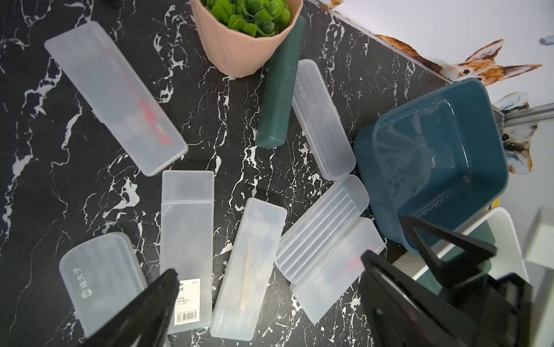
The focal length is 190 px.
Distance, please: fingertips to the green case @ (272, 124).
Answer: The green case @ (272, 124) is located 8.5 in from the end effector's fingertips.
